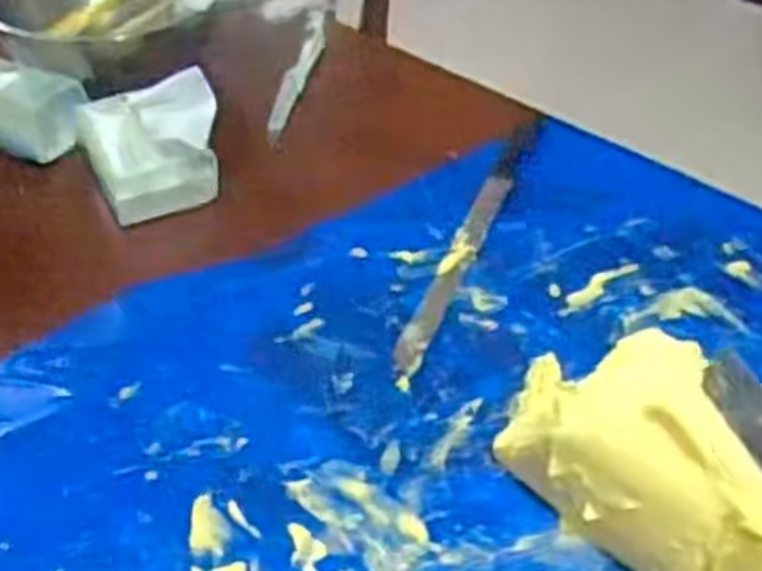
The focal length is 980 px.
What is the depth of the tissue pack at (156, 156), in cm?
85.6
